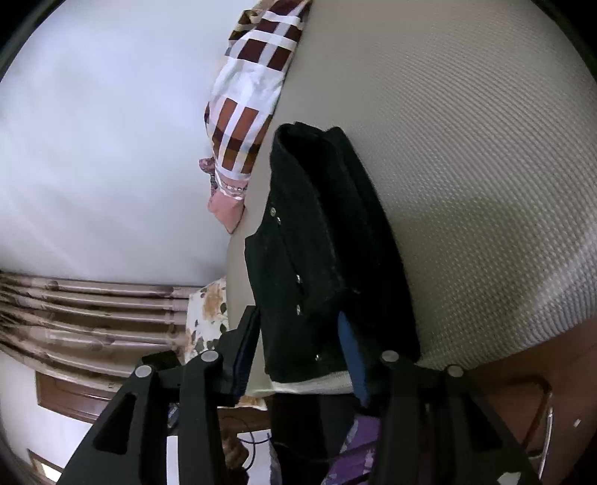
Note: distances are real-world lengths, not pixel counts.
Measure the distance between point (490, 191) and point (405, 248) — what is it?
7.0 cm

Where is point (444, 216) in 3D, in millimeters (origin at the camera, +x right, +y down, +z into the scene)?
(85, -22, 114)

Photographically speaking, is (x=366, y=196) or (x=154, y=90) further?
(x=154, y=90)

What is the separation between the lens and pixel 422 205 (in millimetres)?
128

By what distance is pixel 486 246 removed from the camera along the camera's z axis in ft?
0.288

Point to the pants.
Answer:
[328,253]

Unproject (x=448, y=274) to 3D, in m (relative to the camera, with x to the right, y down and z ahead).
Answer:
(0.085, 0.012, 0.110)

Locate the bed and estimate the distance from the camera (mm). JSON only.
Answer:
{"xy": [485, 187], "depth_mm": 87}

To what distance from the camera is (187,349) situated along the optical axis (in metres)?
0.996

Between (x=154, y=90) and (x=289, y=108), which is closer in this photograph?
(x=289, y=108)

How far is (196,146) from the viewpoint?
0.654 m

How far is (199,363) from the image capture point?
0.233 feet

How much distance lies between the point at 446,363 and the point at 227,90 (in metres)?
0.603

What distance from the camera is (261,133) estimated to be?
0.468m

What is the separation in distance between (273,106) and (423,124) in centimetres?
40.7

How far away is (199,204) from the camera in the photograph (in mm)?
862

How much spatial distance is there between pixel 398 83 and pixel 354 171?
88 mm

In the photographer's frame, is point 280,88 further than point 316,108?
Yes

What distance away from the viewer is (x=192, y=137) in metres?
0.619
